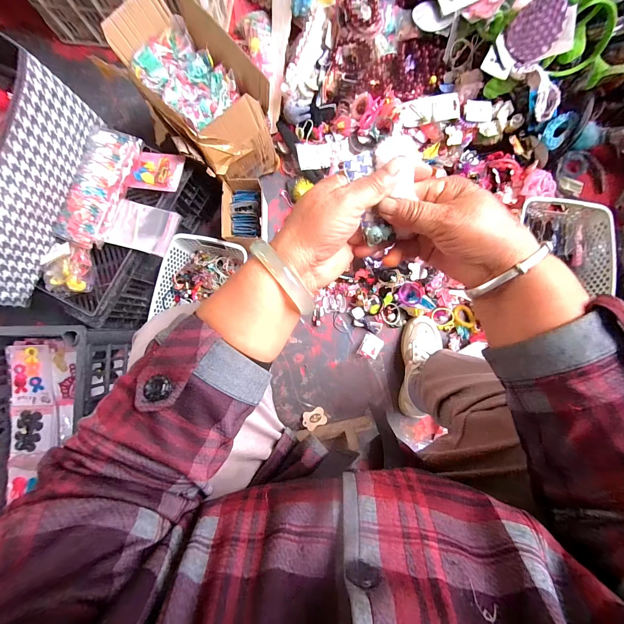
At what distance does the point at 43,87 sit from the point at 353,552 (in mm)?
719

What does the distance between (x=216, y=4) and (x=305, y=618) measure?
115.5 centimetres

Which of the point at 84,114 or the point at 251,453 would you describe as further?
the point at 84,114

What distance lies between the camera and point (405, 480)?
236 millimetres

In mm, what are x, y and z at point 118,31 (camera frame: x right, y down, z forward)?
(-382, -556, 547)

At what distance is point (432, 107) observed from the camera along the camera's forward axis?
0.701 metres

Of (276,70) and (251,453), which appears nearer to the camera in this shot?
(251,453)

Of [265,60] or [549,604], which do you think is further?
[265,60]

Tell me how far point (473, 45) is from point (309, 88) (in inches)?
15.79

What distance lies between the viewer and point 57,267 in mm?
531

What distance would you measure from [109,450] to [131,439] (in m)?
0.016

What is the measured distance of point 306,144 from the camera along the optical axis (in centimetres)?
74.7

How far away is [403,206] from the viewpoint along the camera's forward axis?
0.734 ft

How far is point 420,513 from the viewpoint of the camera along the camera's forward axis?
20.5cm

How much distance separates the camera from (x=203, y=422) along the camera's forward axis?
212 mm

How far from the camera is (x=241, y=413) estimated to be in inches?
9.23

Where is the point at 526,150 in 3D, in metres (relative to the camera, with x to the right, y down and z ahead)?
(0.548, -0.414, 0.739)

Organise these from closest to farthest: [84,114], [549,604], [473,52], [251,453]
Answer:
1. [549,604]
2. [251,453]
3. [84,114]
4. [473,52]

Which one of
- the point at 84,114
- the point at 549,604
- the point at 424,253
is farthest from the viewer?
the point at 84,114

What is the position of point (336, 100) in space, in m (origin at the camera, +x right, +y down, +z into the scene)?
(0.065, -0.558, 0.744)

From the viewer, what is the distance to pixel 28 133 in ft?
1.419

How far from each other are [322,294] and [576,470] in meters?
0.582

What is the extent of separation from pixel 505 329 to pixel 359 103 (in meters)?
0.716
